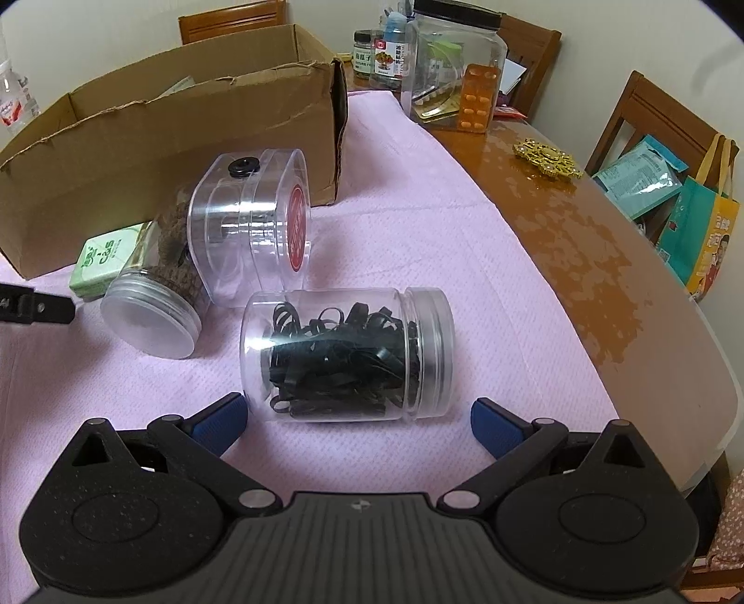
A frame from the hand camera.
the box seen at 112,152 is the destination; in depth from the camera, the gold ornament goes closer
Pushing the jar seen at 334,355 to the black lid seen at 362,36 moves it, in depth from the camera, farther
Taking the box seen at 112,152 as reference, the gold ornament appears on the right side in the photo.
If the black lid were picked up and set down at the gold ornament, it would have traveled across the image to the right.
